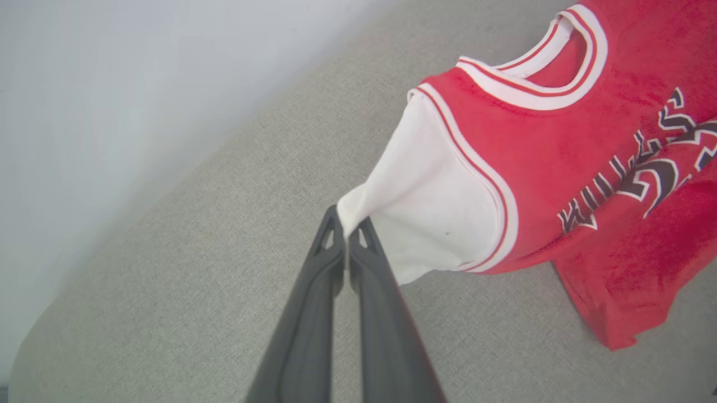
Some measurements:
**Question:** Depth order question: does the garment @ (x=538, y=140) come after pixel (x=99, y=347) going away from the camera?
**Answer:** no

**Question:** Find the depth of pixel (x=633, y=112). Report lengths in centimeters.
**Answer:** 21.7 centimeters

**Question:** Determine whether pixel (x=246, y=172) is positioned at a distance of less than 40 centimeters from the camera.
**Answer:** yes

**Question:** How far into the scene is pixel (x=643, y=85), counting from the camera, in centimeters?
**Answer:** 21.9 centimeters

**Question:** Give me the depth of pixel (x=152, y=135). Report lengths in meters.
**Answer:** 0.438 meters

